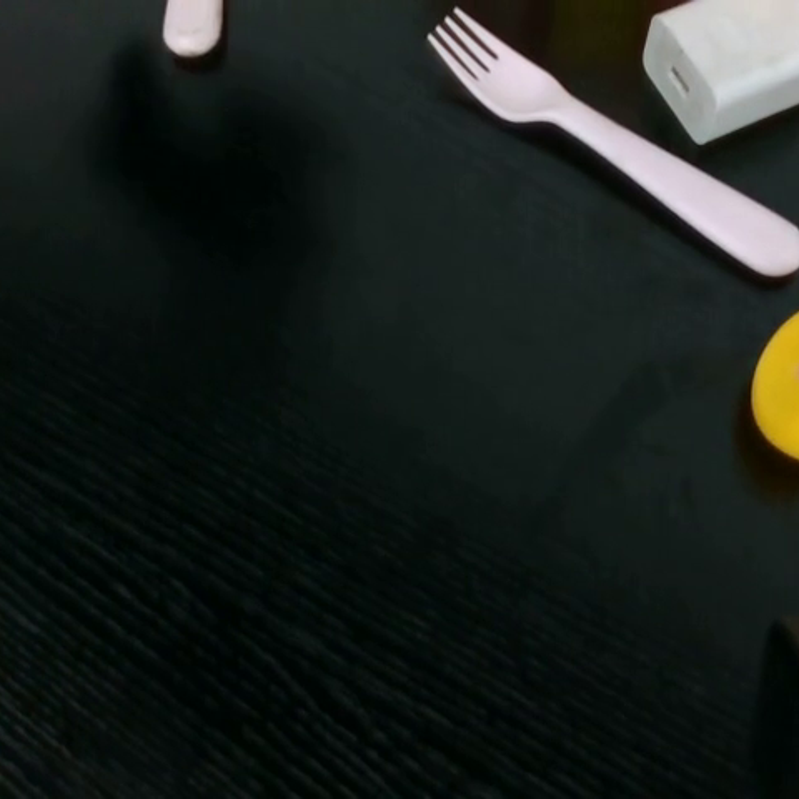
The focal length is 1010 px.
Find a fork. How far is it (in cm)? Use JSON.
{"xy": [510, 84], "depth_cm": 38.1}
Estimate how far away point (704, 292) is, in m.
0.349
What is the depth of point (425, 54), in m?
0.391
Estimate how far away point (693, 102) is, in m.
0.363
